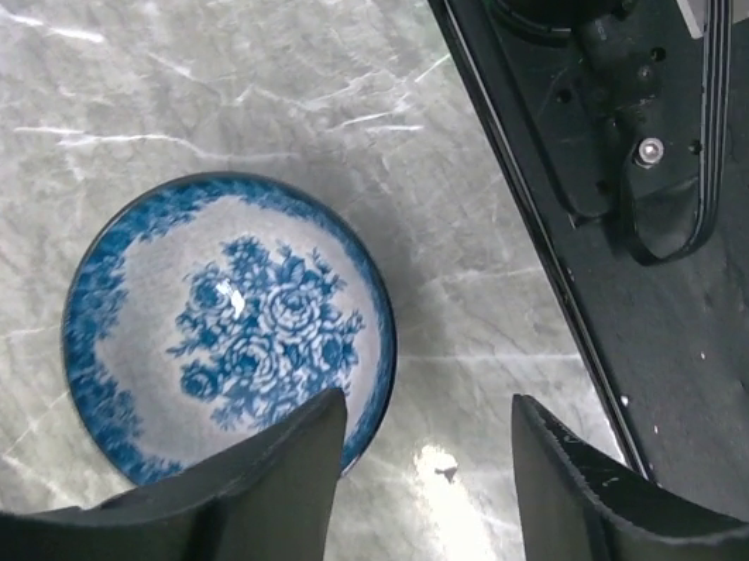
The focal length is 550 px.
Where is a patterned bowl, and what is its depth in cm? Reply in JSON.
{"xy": [227, 299], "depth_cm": 23.1}
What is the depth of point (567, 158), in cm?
22.3
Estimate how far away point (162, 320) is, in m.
0.22
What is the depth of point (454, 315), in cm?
23.8
